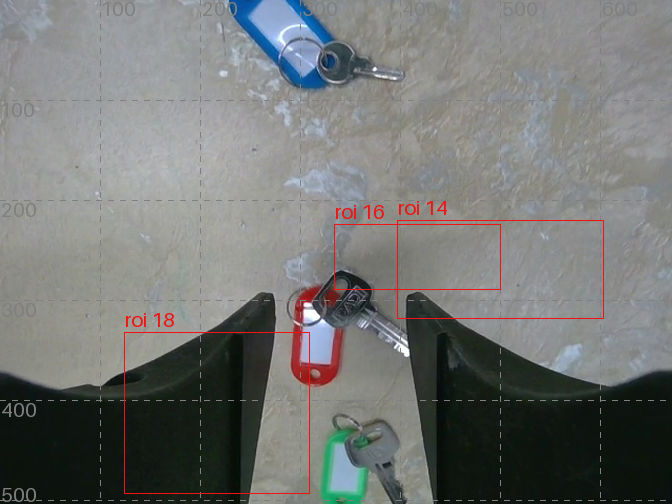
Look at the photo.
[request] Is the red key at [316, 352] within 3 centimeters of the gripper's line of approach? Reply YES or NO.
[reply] NO
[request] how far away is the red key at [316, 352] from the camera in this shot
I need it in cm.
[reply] The depth is 18.8 centimeters.
